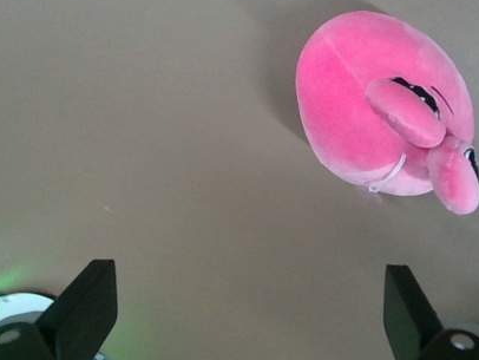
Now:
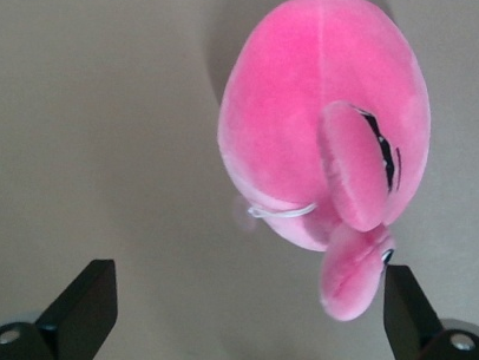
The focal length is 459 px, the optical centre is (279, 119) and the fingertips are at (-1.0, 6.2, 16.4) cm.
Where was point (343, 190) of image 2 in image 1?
[405, 127]
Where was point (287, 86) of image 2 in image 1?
[338, 96]
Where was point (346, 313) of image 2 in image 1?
[467, 204]
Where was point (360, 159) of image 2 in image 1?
[402, 104]
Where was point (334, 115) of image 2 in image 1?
[372, 91]
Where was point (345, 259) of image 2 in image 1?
[441, 170]
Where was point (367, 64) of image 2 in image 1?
[376, 50]
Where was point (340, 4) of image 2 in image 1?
[336, 26]
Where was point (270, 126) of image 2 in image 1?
[345, 126]
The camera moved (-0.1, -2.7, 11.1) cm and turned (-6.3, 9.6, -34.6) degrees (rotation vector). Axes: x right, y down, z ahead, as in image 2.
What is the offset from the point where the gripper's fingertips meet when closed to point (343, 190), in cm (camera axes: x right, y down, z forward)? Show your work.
Match in image 1: (405, 127)
Lens distortion: small
Corrected for the turn = (405, 127) rotated by (6.3, -9.6, 34.6) degrees = (318, 126)
Disparity in y = 126 - 190 = -64 px
Pixels from centre = 126 - 119 = 7 px
Depth = (focal length * move down - pixels from centre * move ahead) / disparity = (459 * (-2.7) - 7 * 11.1) / (-64) = (-1239.3 - 77.7) / (-64) = -1317 / (-64) = 20.6 cm
Right of the camera = (x - centre x) * depth / focal length = (343 - 279) * 20.6 / 459 = 2.9 cm
Down from the camera = (y - centre y) * depth / focal length = (190 - 119) * 20.6 / 459 = 3.2 cm
From the fingertips = (right, down, depth) - fingertips = (2.9, 3.2, 20.6) - (-1.0, 6.2, 16.4) = (3.9, -3.0, 4.2) cm
Between the fingers? no
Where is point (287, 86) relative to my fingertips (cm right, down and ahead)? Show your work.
Match in image 1: (338, 96)
Lens distortion: small
Corrected for the turn = (338, 96) rotated by (6.3, -9.6, 34.6) degrees = (283, 63)
Disparity in y = 63 - 86 = -23 px
Pixels from centre = 63 - 119 = -56 px
Depth = (focal length * move down - pixels from centre * move ahead) / disparity = (459 * (-2.7) - (-56) * 11.1) / (-23) = (-1239.3 - (-621.6)) / (-23) = -617.7 / (-23) = 26.9 cm
Right of the camera = (x - centre x) * depth / focal length = (287 - 279) * 26.9 / 459 = 0.5 cm
Down from the camera = (y - centre y) * depth / focal length = (86 - 119) * 26.9 / 459 = -1.9 cm
From the fingertips = (right, down, depth) - fingertips = (0.5, -1.9, 26.9) - (-1.0, 6.2, 16.4) = (1.5, -8.1, 10.5) cm
Between the fingers? no
